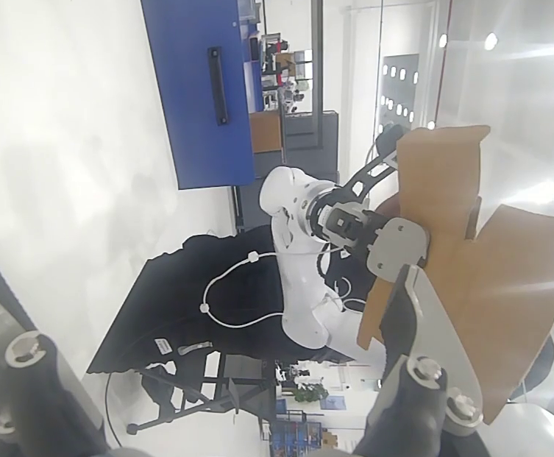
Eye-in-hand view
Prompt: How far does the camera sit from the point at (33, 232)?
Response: Close to 27.7 centimeters.

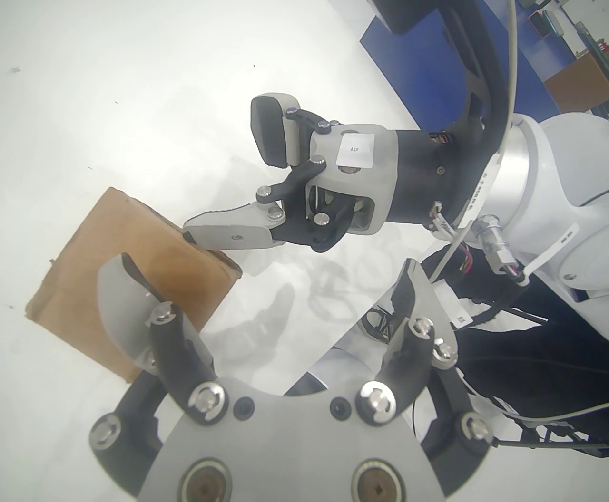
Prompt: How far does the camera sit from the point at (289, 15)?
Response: Close to 33.8 centimeters.

